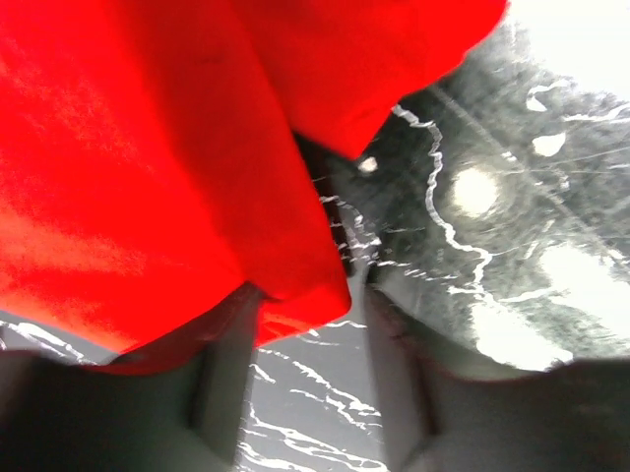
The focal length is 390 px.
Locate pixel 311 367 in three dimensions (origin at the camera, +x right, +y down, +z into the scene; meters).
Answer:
(-0.002, 0.065, 0.195)

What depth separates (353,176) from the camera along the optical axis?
0.119 m

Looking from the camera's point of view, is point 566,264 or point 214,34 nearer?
point 214,34

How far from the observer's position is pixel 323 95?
98mm

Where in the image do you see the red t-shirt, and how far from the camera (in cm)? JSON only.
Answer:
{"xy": [148, 147], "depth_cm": 11.5}

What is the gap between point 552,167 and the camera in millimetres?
106

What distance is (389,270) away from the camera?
0.142 meters

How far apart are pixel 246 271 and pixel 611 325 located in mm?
134

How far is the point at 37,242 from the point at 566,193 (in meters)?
0.186

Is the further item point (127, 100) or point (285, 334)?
point (285, 334)

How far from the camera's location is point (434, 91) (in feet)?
0.324

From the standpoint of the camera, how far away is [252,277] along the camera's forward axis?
0.136m

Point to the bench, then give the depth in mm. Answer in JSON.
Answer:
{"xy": [477, 192], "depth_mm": 115}

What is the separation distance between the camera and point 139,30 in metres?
0.095

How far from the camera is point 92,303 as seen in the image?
6.53 inches

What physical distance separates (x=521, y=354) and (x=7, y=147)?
8.05 inches

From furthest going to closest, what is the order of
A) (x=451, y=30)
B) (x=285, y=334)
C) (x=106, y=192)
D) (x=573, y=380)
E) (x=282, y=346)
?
(x=282, y=346), (x=285, y=334), (x=106, y=192), (x=451, y=30), (x=573, y=380)

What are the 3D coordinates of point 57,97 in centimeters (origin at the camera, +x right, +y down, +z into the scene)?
(-7.6, -4.2, 11.1)
